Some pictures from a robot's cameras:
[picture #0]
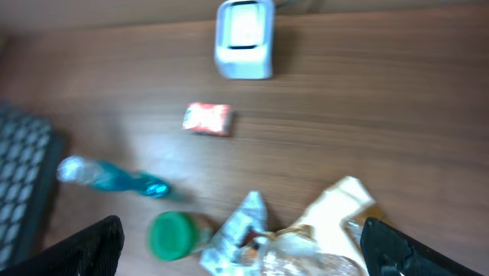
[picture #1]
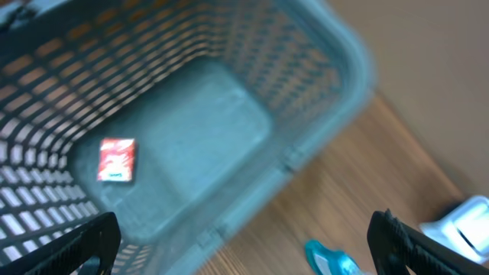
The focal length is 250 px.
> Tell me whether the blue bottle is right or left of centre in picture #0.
left
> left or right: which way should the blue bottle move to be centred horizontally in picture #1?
left
